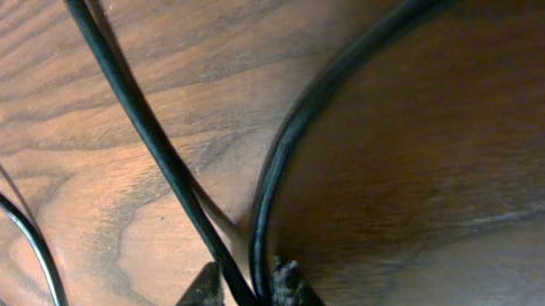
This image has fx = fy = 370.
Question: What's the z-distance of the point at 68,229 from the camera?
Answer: About 13.5 cm

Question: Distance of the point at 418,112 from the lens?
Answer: About 6.4 cm

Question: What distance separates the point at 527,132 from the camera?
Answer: About 5.8 cm

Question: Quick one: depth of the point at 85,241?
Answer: About 13.2 cm

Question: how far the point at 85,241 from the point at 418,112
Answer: About 12.4 cm

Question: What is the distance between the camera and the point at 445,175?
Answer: About 6.6 cm

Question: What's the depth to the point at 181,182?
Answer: About 9.5 cm

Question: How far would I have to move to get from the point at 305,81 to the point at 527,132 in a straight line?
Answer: About 3.7 cm

